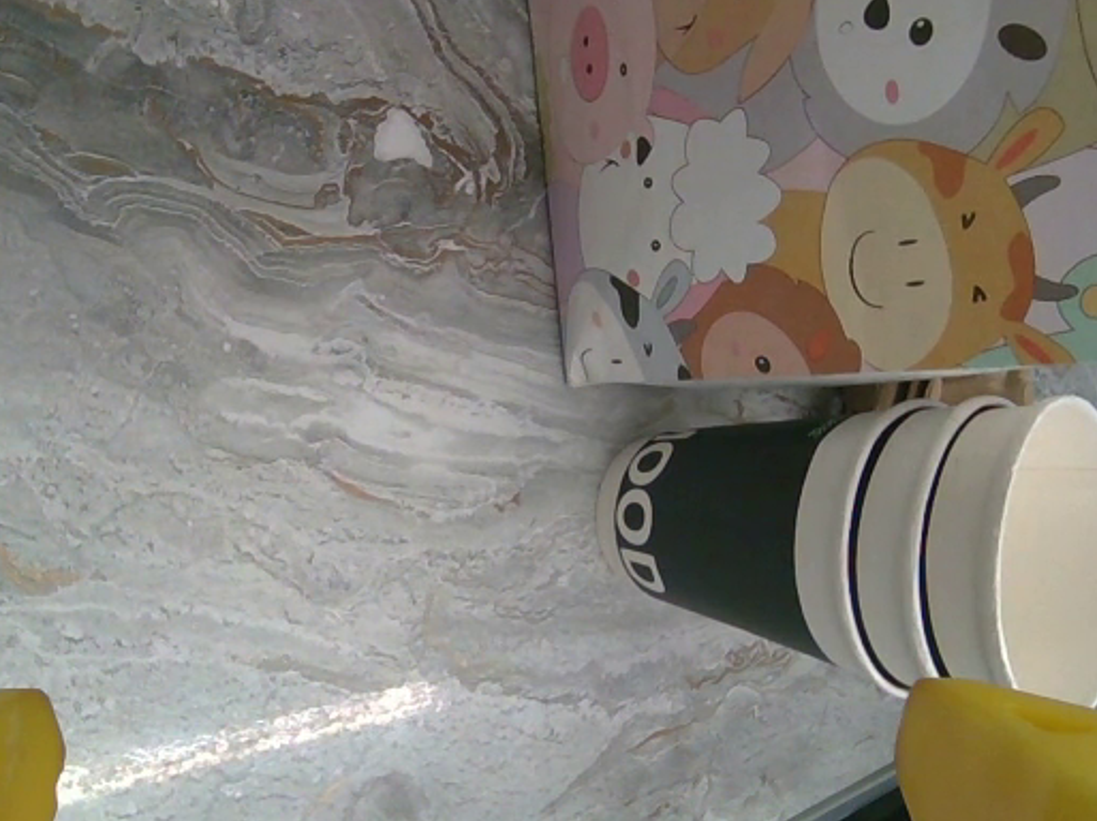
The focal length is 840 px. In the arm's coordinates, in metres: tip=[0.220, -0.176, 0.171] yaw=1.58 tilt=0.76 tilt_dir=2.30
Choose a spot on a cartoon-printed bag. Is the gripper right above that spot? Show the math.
Cartoon-printed bag: at (839, 120)
Going straight down, the gripper lands at: (128, 562)
Offset right in the picture ≈ 0.129 m
Offset up in the picture ≈ 0.106 m
Picture right, in the arm's axes = (cos(yaw), sin(yaw)) = (cos(1.58), sin(1.58)) = (-0.009, 1.000)
Picture up, in the arm's axes = (-sin(yaw), cos(yaw)) = (-1.000, -0.009)
Move = offset right · picture right + offset up · picture up = 0.129 · (-0.009, 1.000) + 0.106 · (-1.000, -0.009) = (-0.107, 0.128) m
Goal = tip + move = (0.220, -0.176) + (-0.107, 0.128) = (0.113, -0.048) m
Distance to move = √((-0.107)² + 0.128²) = 0.167 m
Lined up (within 0.02 m)? 0.167 ≥ 0.02, so no
